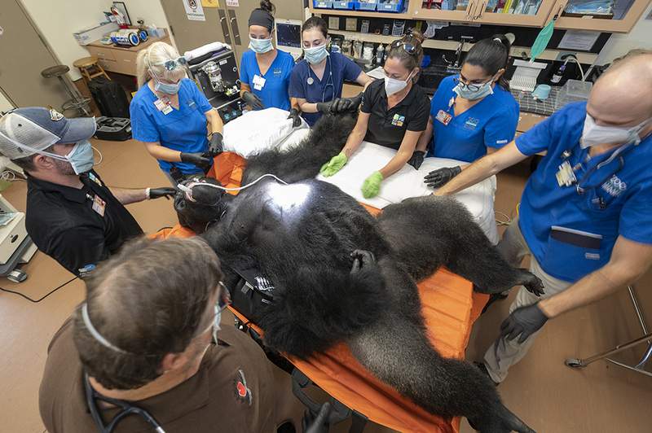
Relative to the camera, is the surgical mask at (473, 93) farther off than the black latex glove at (523, 322)? Answer in JSON. Answer: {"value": true}
Could you check which is nearer to the camera, the green object on shelf or the stethoscope at (597, 167)? Answer in JSON. Answer: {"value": "stethoscope"}
depth from camera for the point at (595, 176)
(Unit: centimeters) Answer in JSON. Answer: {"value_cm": 92}
Does the camera see the point at (469, 89) from a shorter distance than the point at (26, 319)? Answer in JSON. Answer: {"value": true}
How far do you reckon the stethoscope at (597, 167) is from the black latex glove at (523, 322), in centimeters? Answer in JSON. Answer: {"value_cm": 49}
From where this photo was taken, how far away is the point at (599, 321), in centimeters? Answer in JSON. Answer: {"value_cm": 148}
